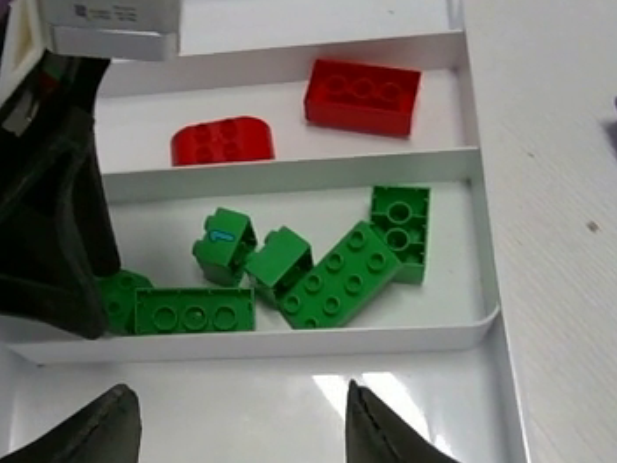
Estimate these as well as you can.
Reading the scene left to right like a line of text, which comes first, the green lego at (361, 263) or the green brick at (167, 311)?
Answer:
the green brick
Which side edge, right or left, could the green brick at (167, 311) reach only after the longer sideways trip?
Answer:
right
